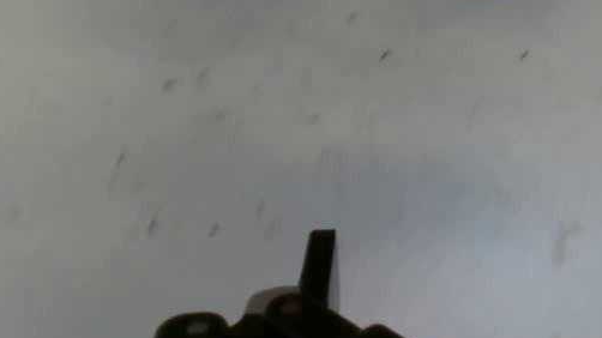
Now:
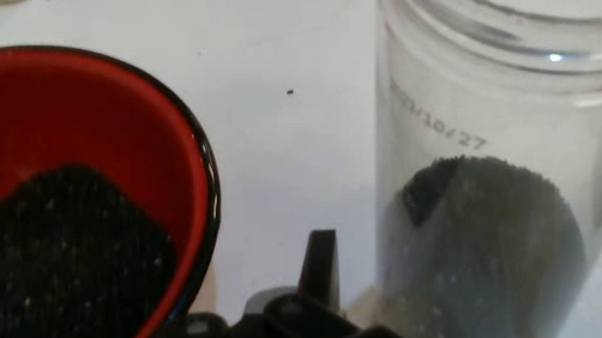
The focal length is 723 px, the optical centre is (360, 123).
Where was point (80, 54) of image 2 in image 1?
out of view
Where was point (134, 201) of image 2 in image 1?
out of view
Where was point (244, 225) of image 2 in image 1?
out of view
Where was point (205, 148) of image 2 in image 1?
out of view
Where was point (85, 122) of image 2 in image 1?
out of view
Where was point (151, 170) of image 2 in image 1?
out of view
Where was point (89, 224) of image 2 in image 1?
out of view
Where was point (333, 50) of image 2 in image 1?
out of view
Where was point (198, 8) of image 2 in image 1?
out of view
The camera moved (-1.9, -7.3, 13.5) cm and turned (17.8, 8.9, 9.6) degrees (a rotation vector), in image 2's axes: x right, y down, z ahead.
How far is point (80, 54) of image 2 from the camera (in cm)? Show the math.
In image 1: out of view, so can't triangulate
Estimated depth ≈ 27.5 cm
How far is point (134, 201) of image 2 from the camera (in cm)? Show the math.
In image 1: out of view, so can't triangulate
Estimated depth ≈ 28.8 cm
